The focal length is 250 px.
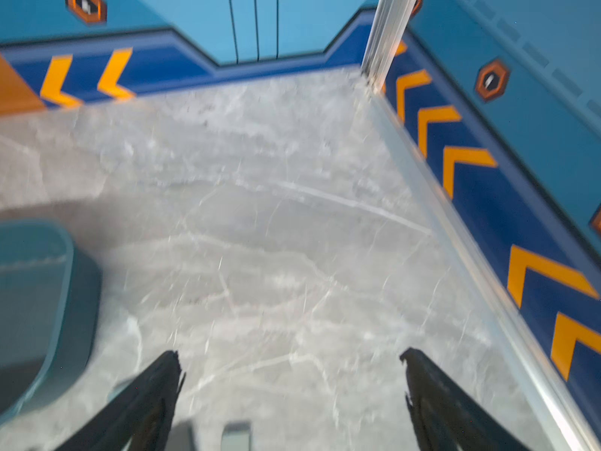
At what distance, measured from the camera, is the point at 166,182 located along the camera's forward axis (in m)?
0.341

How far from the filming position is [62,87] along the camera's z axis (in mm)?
385

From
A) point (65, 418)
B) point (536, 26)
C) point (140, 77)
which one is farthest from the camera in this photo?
point (140, 77)

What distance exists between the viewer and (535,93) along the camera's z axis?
0.284m

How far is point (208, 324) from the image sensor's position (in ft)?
0.892

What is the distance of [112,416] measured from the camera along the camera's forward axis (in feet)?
0.212

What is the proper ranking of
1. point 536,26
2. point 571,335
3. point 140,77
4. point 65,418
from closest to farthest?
point 65,418 → point 536,26 → point 571,335 → point 140,77

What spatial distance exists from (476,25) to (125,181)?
49.7 cm

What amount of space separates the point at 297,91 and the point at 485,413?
46.4cm

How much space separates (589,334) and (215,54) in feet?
2.007

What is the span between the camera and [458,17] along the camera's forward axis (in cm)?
34.5

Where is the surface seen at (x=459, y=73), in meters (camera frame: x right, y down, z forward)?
(0.225, -0.201, 0.362)

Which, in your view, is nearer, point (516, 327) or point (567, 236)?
point (567, 236)

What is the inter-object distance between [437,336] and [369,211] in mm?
159

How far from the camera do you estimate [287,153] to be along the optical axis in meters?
0.381

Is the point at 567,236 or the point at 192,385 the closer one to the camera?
the point at 192,385

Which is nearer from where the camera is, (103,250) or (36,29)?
(103,250)

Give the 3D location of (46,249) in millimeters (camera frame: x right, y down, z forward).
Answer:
(-276, 24, 264)

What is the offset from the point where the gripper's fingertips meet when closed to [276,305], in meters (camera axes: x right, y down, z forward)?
(-0.025, 0.035, 0.191)

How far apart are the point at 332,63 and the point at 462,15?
8.89 inches

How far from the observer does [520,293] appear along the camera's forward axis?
34.9 centimetres

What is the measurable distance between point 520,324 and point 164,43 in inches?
24.87

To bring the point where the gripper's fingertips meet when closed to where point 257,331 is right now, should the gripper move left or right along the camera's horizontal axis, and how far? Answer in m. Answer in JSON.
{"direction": "left", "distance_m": 0.045}

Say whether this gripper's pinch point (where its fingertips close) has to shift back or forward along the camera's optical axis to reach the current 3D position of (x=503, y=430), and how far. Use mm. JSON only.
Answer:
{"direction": "back", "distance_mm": 33}

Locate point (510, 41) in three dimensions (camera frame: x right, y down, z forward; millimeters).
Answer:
(240, -197, 294)

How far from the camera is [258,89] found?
436mm

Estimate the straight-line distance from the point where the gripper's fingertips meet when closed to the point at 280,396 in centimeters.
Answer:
19.0
